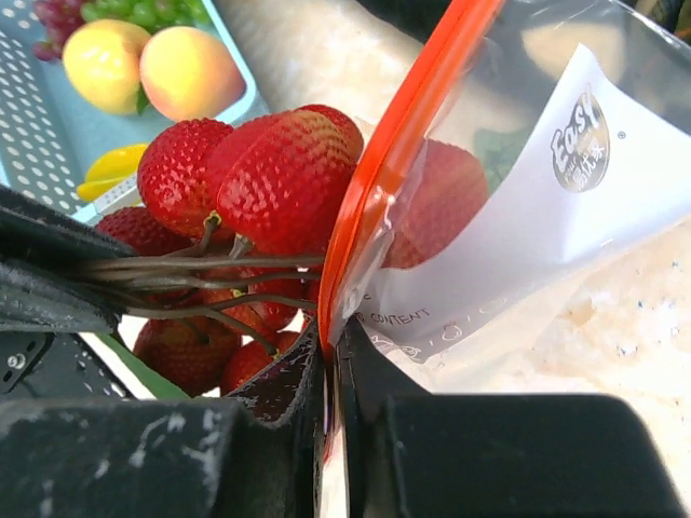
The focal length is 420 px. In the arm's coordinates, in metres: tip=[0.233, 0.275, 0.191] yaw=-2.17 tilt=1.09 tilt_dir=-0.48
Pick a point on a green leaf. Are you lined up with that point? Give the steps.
Green leaf: pixel (152, 380)
Where the gripper would land if lowered straight down: (391, 336)
Error right in the picture ≈ -0.046 m
Error up in the picture ≈ -0.019 m
Picture right, in the arm's axes = (cos(yaw), sin(yaw)) = (cos(-2.17), sin(-2.17)) = (-0.564, -0.826)
Picture up, in the arm's axes = (-sin(yaw), cos(yaw)) = (0.826, -0.564)
Move = error right · picture right + error up · picture up = -0.046 · (-0.564, -0.826) + (-0.019) · (0.826, -0.564) = (0.010, 0.049) m
Target = tip + move = (0.233, 0.275) + (0.010, 0.049) = (0.243, 0.324) m
Length of the move = √(0.010² + 0.049²) = 0.050 m
Lined up (within 0.02 m)? 0.050 ≥ 0.02, so no
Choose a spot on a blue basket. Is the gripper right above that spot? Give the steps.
Blue basket: pixel (54, 134)
Where the gripper would land if lowered straight down: (391, 336)
Error right in the picture ≈ -0.317 m
Error up in the picture ≈ 0.191 m
Picture right, in the arm's axes = (cos(yaw), sin(yaw)) = (cos(-2.17), sin(-2.17)) = (-0.564, -0.826)
Picture up, in the arm's axes = (-sin(yaw), cos(yaw)) = (0.826, -0.564)
Move = error right · picture right + error up · picture up = -0.317 · (-0.564, -0.826) + 0.191 · (0.826, -0.564) = (0.337, 0.154) m
Target = tip + move = (0.233, 0.275) + (0.337, 0.154) = (0.570, 0.429) m
Length of the move = √(0.337² + 0.154²) = 0.371 m
Lined up (within 0.02 m)? 0.371 ≥ 0.02, so no
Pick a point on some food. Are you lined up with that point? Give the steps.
Food: pixel (102, 53)
Where the gripper would land if lowered straight down: (391, 336)
Error right in the picture ≈ -0.224 m
Error up in the picture ≈ 0.225 m
Picture right, in the arm's axes = (cos(yaw), sin(yaw)) = (cos(-2.17), sin(-2.17)) = (-0.564, -0.826)
Picture up, in the arm's axes = (-sin(yaw), cos(yaw)) = (0.826, -0.564)
Move = error right · picture right + error up · picture up = -0.224 · (-0.564, -0.826) + 0.225 · (0.826, -0.564) = (0.312, 0.058) m
Target = tip + move = (0.233, 0.275) + (0.312, 0.058) = (0.545, 0.333) m
Length of the move = √(0.312² + 0.058²) = 0.317 m
Lined up (within 0.02 m)? 0.317 ≥ 0.02, so no
